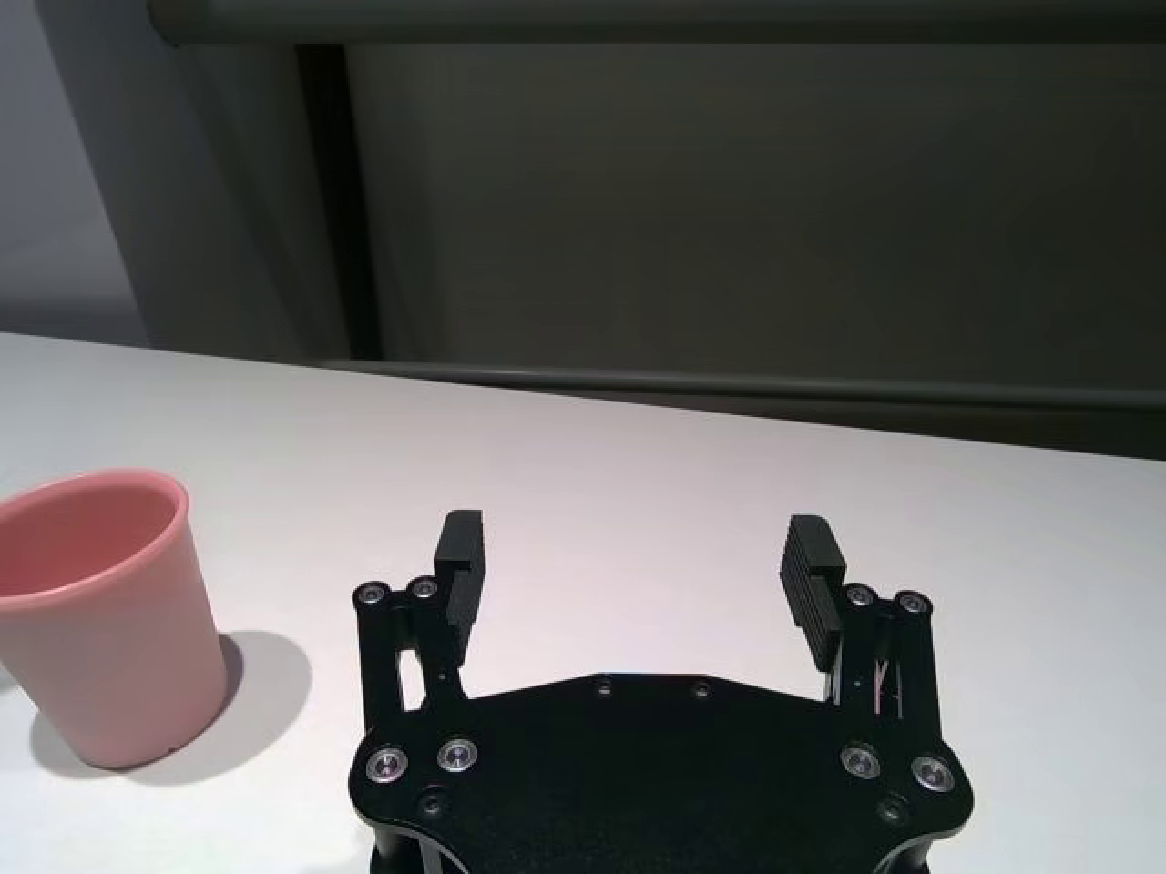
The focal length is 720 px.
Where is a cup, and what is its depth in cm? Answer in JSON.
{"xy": [110, 610], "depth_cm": 20.9}
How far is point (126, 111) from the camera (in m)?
0.59
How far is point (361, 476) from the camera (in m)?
0.40
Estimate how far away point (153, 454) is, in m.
0.42
